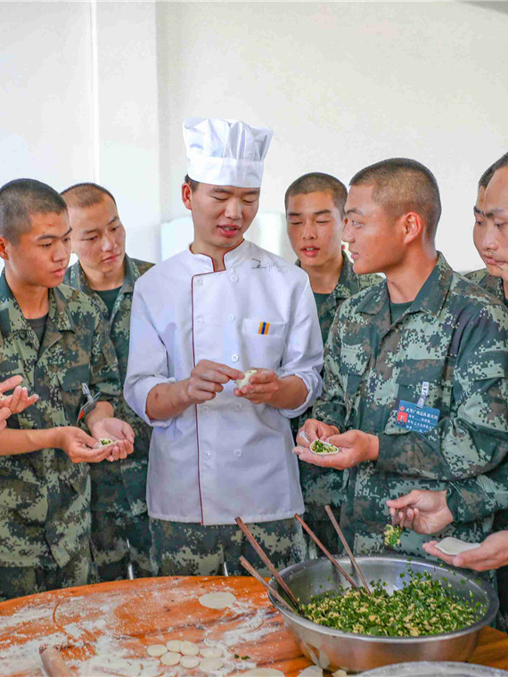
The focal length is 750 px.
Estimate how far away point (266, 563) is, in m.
1.486
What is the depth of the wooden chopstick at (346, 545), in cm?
155.6
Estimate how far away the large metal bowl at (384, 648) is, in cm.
127.4
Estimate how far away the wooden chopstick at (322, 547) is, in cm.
156.3
